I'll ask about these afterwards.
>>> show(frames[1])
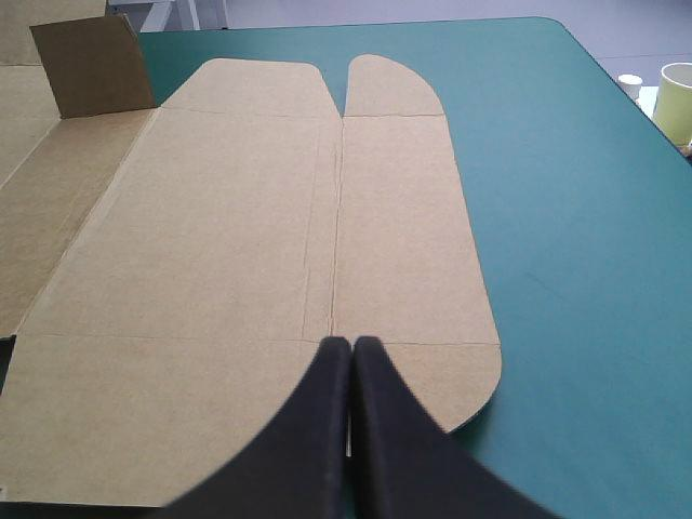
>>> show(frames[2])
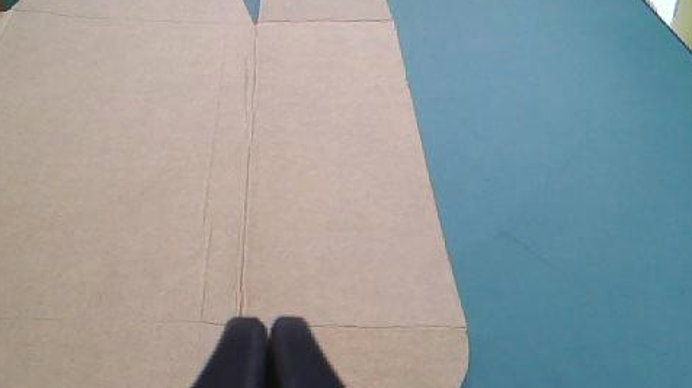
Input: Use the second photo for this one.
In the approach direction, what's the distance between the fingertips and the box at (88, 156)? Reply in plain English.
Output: Looks like 23.4 cm.
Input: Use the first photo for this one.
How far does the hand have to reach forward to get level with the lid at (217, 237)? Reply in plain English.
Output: Something like 25.6 cm.
